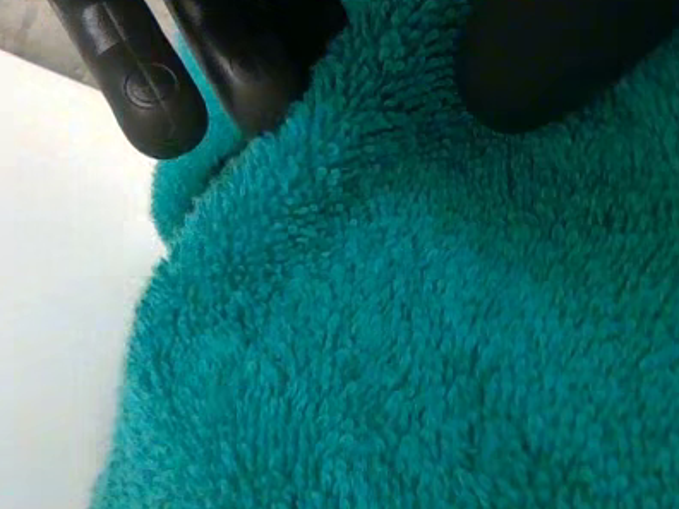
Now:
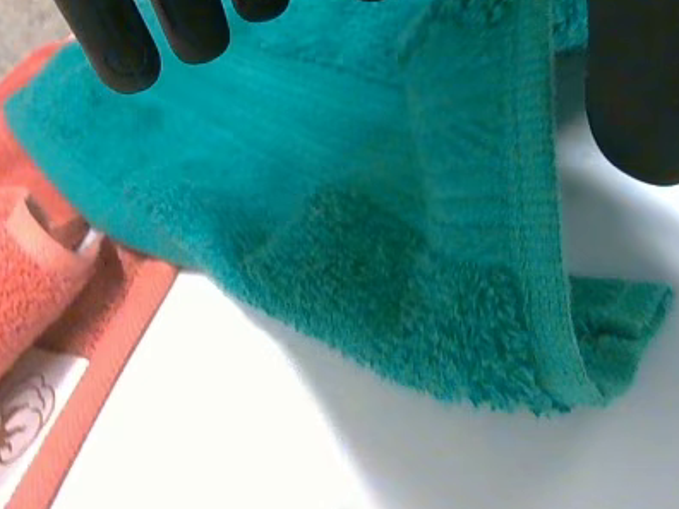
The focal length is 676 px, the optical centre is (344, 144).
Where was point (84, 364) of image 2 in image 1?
out of view
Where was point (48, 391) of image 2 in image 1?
out of view
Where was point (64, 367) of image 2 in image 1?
out of view
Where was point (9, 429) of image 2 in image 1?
out of view
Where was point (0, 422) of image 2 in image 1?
out of view
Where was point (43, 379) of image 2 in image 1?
out of view
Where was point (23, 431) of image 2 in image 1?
out of view
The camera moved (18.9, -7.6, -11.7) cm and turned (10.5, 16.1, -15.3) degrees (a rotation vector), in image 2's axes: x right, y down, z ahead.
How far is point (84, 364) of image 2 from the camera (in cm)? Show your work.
Match in image 1: out of view, so can't triangulate
Depth by eye ≈ 22.4 cm
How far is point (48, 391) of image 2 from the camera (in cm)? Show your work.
Match in image 1: out of view, so can't triangulate
Depth by eye ≈ 22.1 cm
